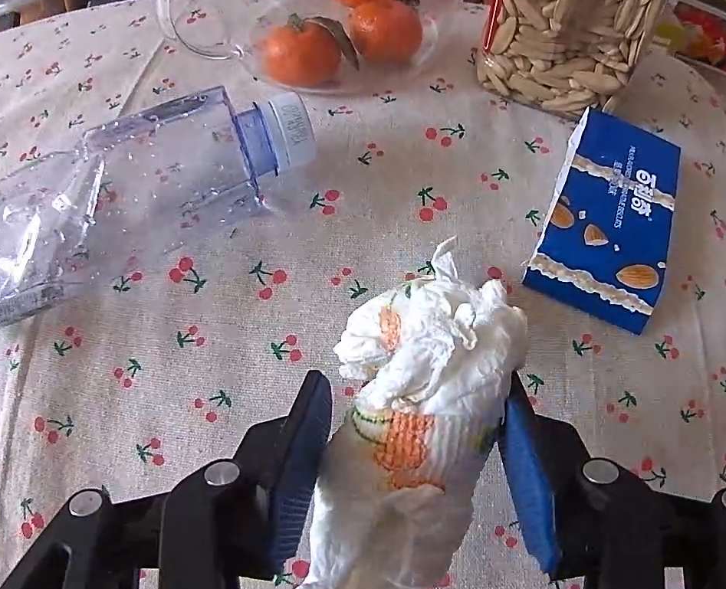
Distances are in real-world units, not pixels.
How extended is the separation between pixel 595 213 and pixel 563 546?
155mm

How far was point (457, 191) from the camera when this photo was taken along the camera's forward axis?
0.21 meters

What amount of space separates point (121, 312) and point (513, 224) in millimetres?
176

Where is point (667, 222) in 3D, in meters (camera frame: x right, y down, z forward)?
(0.135, -0.031, 0.177)

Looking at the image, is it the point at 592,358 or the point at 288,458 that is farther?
the point at 592,358

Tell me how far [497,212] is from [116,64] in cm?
25.1

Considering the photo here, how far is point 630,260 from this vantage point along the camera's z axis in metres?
0.17

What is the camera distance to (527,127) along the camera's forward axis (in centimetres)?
22.5

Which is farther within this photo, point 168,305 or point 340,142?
point 340,142

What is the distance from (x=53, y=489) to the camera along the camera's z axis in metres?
0.15

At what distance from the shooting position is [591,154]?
194 mm

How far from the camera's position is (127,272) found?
0.636ft

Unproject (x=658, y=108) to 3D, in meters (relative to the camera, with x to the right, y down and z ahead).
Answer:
(0.181, -0.114, 0.233)

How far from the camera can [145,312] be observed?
0.610 feet

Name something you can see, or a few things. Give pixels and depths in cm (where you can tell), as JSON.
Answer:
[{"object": "crushed clear plastic bottle", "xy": [115, 206]}, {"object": "cherry-print tablecloth", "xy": [38, 413], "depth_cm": 16.3}, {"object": "blue biscuit box", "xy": [613, 229], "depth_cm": 17.7}, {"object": "crumpled white tissue", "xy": [422, 413], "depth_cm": 10.0}]

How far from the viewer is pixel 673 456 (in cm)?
15.4

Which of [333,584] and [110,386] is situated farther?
[110,386]
